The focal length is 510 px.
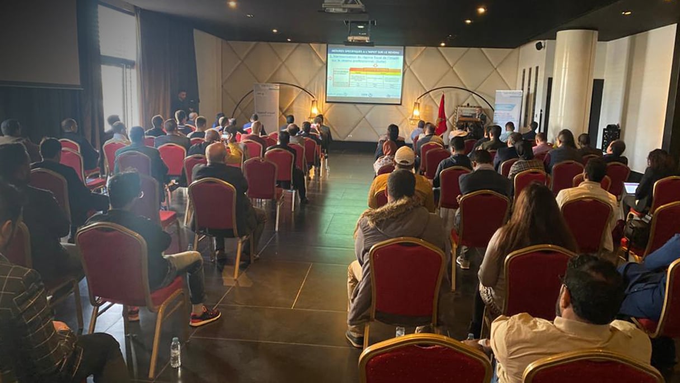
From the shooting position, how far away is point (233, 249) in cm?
560

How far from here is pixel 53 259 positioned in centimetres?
335

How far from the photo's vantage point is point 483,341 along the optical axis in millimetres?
2416

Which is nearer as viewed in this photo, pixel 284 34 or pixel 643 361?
pixel 643 361

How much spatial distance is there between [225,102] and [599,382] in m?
16.7

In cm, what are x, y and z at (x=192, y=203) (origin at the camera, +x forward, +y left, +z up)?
(458, 133, -11)

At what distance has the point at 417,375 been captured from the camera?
1.68 m

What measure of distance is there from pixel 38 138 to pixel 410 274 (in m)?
7.38

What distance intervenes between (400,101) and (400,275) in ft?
47.0

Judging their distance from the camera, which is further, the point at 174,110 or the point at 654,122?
the point at 174,110

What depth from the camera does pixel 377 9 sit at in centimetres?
979

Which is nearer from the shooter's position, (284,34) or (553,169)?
(553,169)

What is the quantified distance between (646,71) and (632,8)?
125 inches

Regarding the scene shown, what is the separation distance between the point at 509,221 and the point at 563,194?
1.66 meters

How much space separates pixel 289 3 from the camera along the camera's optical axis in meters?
9.38

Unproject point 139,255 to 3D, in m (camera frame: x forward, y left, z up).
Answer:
(2.94, 1.16, -0.37)

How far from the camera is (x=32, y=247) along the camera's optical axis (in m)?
3.26

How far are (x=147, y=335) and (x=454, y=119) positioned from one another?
561 inches

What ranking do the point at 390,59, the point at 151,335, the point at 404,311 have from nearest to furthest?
the point at 404,311 < the point at 151,335 < the point at 390,59

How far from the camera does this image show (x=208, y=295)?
433 cm

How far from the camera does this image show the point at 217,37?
52.9 feet

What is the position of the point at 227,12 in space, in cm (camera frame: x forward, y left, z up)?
(1099, 244, 386)

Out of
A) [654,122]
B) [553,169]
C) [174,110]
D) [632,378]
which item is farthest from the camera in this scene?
[174,110]
